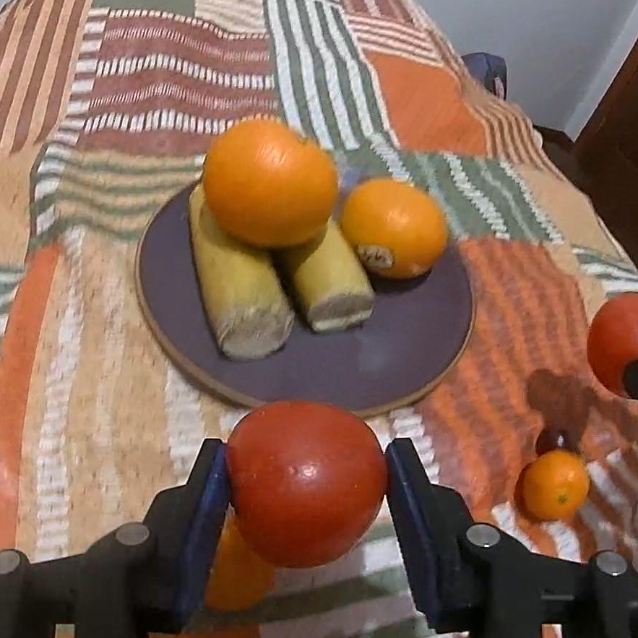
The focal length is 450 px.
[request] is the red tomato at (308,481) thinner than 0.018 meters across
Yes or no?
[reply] No
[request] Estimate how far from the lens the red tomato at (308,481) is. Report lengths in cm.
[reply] Roughly 9.8 centimeters.
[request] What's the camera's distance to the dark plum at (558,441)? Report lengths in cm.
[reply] It's roughly 19.9 centimeters from the lens.
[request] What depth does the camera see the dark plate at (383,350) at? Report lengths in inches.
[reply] Maybe 9.2 inches.
